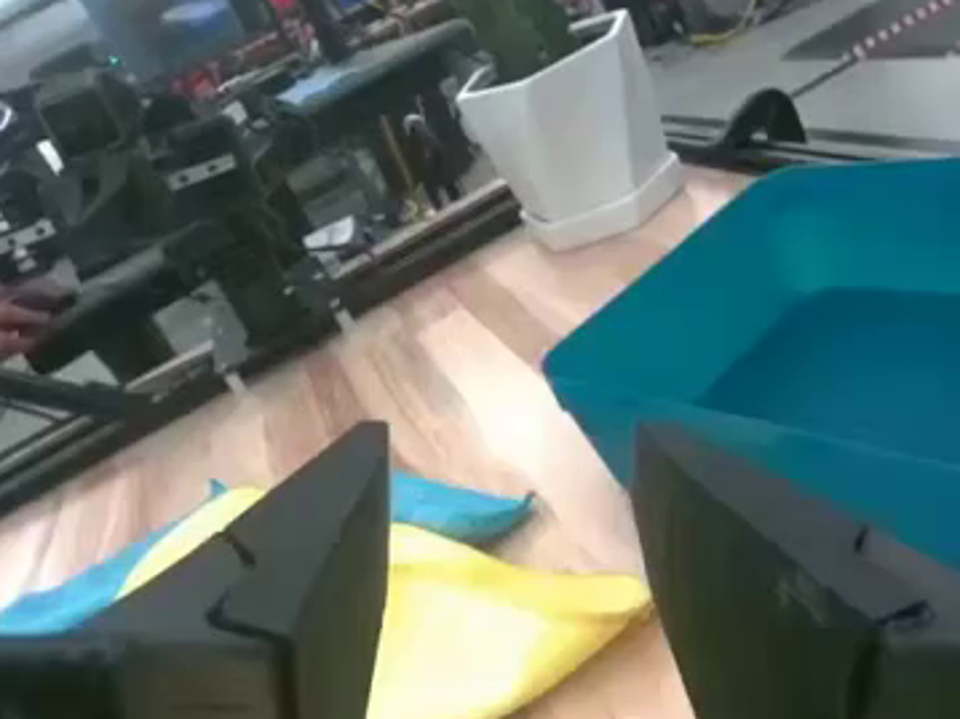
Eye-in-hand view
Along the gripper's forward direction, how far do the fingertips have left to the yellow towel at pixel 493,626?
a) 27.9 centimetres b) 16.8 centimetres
b
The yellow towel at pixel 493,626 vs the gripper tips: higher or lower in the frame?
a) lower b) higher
a
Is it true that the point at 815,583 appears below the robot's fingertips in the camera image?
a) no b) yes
b
